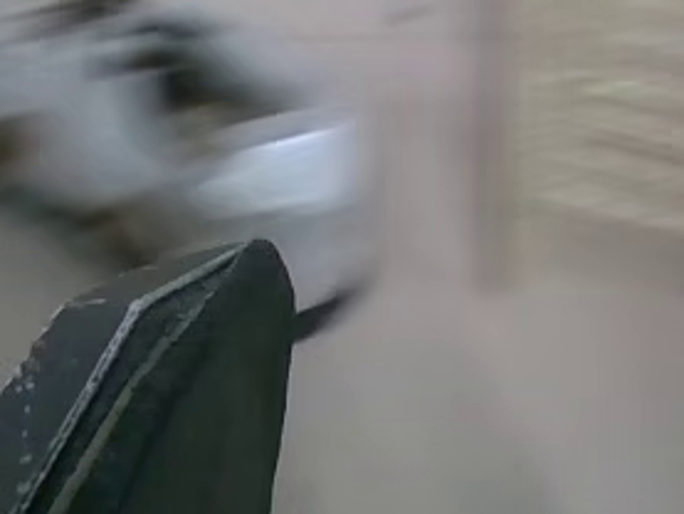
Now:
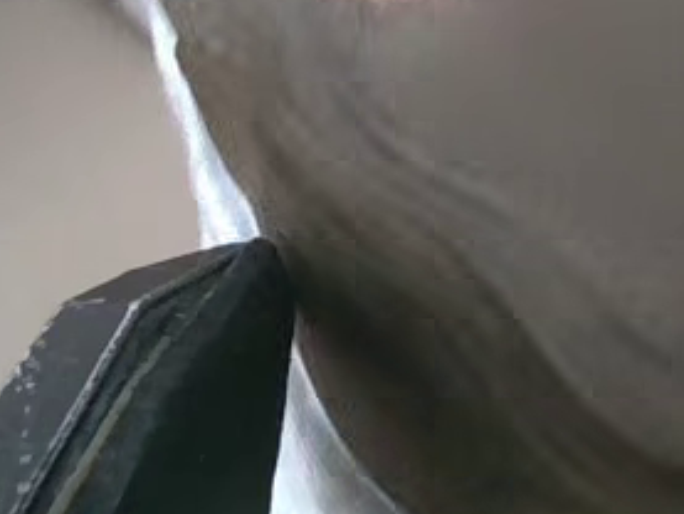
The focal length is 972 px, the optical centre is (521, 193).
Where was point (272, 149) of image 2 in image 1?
moved
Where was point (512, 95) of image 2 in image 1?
out of view
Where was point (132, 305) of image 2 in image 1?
on the gripper
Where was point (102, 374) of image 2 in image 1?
on the gripper
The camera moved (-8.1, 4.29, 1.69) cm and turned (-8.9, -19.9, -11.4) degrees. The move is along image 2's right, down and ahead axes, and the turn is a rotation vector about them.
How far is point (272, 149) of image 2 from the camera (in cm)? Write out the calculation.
In image 1: it moved, so can't triangulate
Depth by eye ~ 8.2 cm
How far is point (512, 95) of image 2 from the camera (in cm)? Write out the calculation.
In image 1: out of view, so can't triangulate
Depth by eye ~ 6.5 cm
